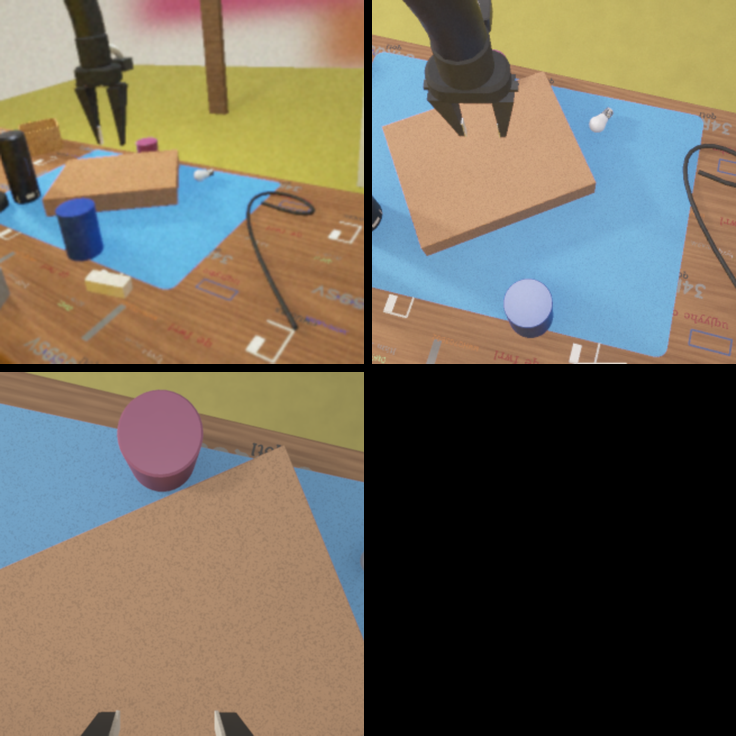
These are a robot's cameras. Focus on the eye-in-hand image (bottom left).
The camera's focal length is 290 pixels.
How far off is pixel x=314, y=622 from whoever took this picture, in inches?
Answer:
7.0 in
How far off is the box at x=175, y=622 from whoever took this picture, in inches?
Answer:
6.9 in
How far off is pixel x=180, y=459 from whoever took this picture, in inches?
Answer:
6.2 in
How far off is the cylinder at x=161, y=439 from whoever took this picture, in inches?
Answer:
6.1 in
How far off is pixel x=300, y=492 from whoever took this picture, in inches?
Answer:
6.9 in
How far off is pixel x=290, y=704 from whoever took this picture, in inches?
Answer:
7.1 in
